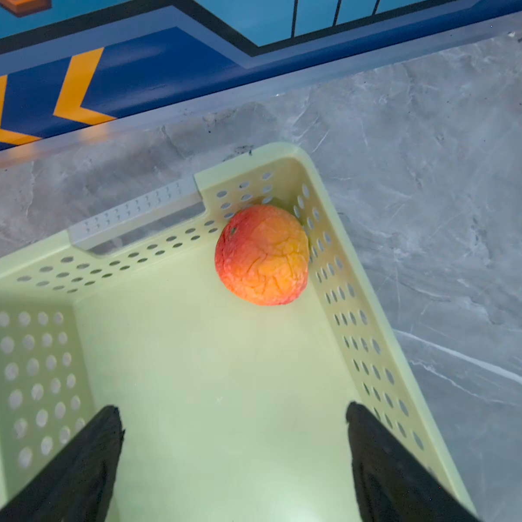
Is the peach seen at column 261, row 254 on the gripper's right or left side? right
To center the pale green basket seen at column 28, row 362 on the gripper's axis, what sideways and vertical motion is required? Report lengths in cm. left by 13.2 cm and down by 5.2 cm
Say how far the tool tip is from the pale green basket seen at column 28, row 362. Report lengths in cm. about 16.0 cm
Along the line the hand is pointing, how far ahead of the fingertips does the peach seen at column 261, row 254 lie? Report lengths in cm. about 9.8 cm
